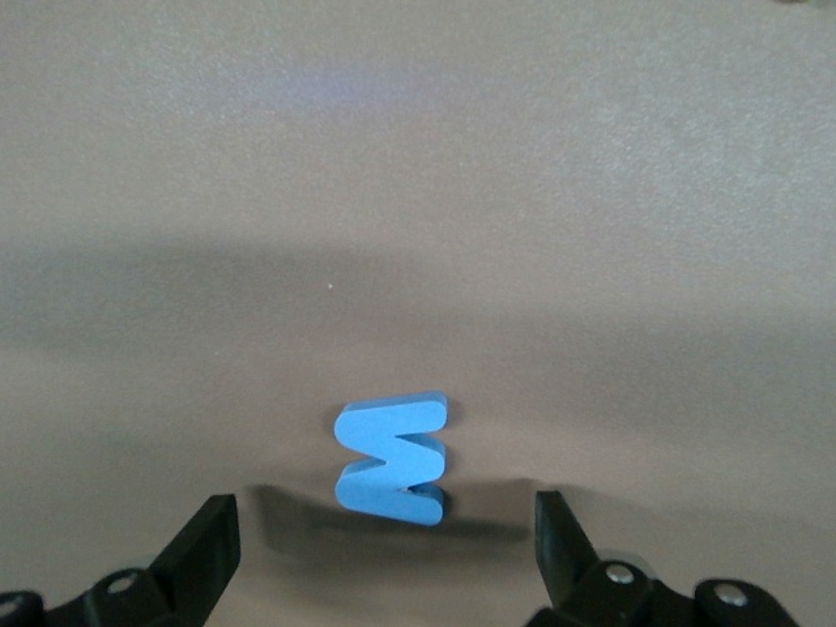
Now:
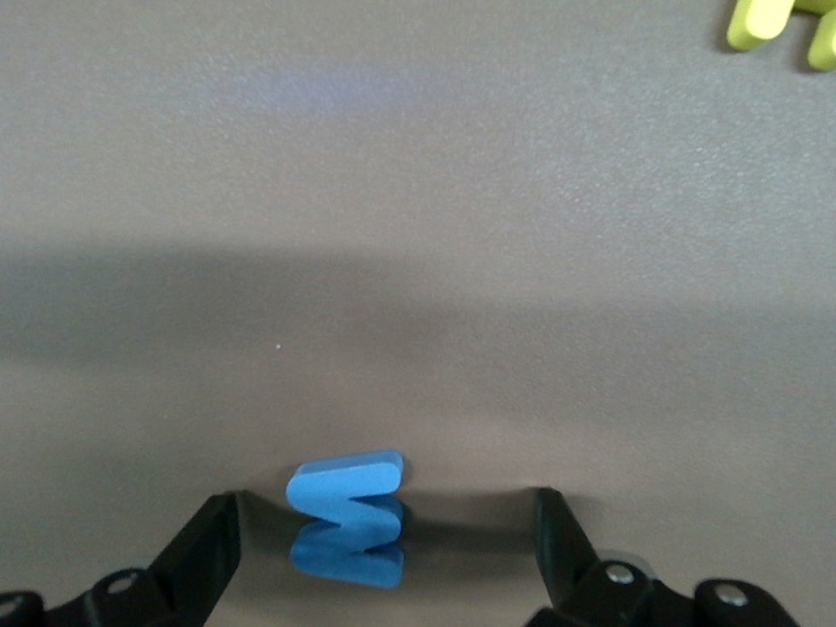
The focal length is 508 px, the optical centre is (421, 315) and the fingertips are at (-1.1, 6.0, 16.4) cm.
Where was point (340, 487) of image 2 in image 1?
[386, 424]
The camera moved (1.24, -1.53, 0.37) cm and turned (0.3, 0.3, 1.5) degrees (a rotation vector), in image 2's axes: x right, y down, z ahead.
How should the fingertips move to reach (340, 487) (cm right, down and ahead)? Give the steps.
In image 1: (386, 424)
Lens distortion: small
Corrected for the turn = (386, 424) rotated by (-0.3, -0.3, -1.5) degrees = (386, 428)
Disparity in y = 428 - 487 = -59 px
Pixels from centre = 428 - 315 = 113 px
Depth = (focal length · move down - pixels from centre · move ahead) / disparity = (508 · (-1.53) - 113 · 0.37) / (-59) = (-777.24 - 41.81) / (-59) = -819.05 / (-59) = 13.9 cm
Right of the camera = (x - centre x) · depth / focal length = (340 - 421) · 13.9 / 508 = -2.2 cm
Down from the camera = (y - centre y) · depth / focal length = (487 - 315) · 13.9 / 508 = 4.7 cm
Offset = (right, down, depth) - fingertips = (-2.2, 4.7, 13.9) - (-1.1, 6.0, 16.4) = (-1.1, -1.3, -2.5) cm
Between the fingers? maybe
